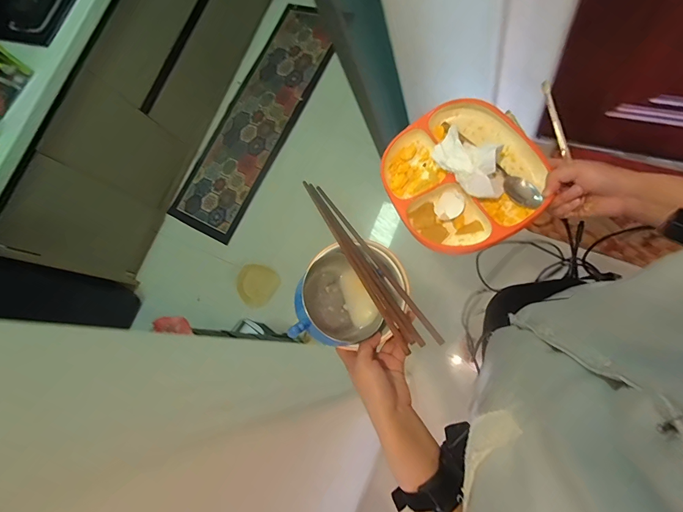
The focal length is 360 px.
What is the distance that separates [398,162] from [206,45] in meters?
1.87

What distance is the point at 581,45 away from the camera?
108.6cm

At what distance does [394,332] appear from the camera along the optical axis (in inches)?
16.80

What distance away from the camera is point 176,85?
1.92 m

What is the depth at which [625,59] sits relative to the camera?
1063mm

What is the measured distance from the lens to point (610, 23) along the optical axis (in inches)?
39.42

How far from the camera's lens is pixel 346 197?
1795mm

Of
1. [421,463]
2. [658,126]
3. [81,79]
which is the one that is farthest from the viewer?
[81,79]

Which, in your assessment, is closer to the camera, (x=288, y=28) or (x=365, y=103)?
(x=365, y=103)

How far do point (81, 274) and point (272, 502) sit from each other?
1.58m

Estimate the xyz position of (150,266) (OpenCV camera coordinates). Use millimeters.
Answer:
(-1080, 57, 2024)

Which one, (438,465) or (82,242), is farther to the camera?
(82,242)

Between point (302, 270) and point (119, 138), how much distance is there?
106.7cm

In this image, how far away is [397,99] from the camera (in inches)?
43.02

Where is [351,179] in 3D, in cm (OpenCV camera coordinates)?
(5.3, -39.0, 181.4)

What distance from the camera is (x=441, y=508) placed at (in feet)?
1.16

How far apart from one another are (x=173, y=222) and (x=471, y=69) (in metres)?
1.69

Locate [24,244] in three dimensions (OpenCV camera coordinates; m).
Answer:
(-1.374, -0.049, 1.548)

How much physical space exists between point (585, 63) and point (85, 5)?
182.3 centimetres

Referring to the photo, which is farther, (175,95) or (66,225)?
(175,95)

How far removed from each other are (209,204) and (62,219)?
2.163ft

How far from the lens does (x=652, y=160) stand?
1.28 metres

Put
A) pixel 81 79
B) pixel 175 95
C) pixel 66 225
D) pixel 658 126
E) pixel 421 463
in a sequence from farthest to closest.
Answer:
pixel 175 95, pixel 66 225, pixel 81 79, pixel 658 126, pixel 421 463
